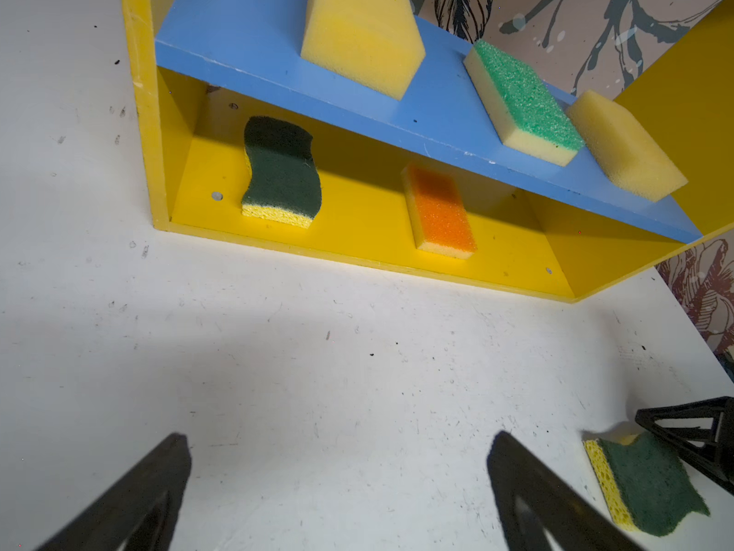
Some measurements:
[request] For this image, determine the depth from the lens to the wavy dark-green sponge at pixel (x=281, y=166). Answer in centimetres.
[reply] 28 cm.
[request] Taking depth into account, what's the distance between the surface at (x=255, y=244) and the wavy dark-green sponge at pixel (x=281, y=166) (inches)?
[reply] 3 in.
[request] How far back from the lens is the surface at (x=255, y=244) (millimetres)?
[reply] 269 mm.
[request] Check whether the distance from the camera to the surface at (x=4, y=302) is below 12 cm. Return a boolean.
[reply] False
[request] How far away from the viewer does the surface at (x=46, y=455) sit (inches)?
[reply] 6 in.
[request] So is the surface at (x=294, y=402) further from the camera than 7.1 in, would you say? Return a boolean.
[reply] True
